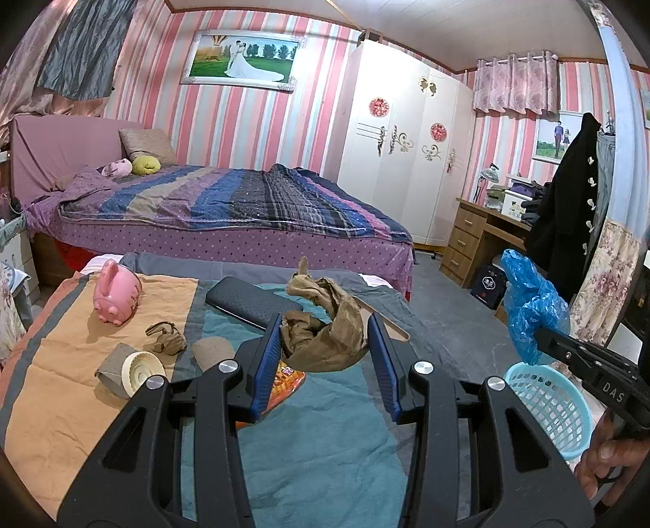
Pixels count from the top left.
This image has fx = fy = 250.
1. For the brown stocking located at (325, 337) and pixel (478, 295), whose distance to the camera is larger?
pixel (478, 295)
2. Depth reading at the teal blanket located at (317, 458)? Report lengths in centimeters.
18.6
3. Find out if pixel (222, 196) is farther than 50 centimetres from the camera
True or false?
True.
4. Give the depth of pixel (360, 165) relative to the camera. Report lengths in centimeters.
225.7
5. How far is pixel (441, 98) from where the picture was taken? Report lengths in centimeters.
212.5
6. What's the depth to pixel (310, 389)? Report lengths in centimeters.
27.3
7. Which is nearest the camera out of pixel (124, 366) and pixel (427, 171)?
pixel (124, 366)
